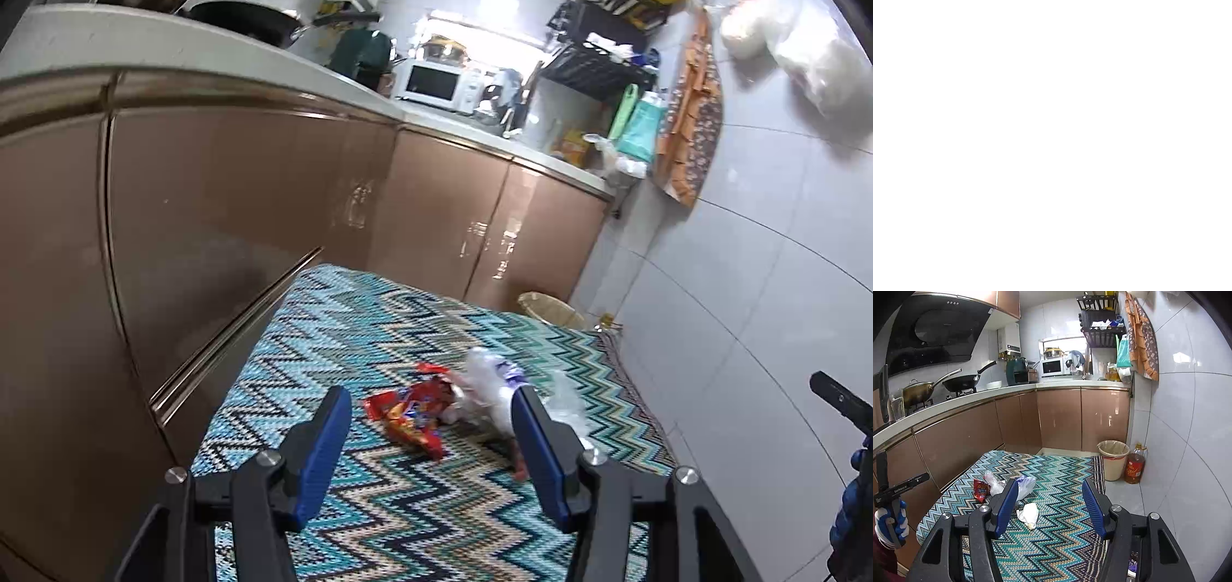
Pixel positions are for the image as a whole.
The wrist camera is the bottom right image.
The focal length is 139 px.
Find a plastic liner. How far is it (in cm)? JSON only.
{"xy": [1114, 447], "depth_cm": 113.9}
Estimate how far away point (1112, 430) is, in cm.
121.0
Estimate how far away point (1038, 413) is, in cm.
140.3
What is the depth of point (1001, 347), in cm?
131.3
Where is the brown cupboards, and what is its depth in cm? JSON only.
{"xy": [1059, 418], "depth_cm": 136.0}
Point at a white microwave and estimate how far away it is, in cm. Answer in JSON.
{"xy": [1052, 367], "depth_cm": 161.9}
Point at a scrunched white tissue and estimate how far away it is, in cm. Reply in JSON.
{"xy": [1029, 515], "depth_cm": 33.5}
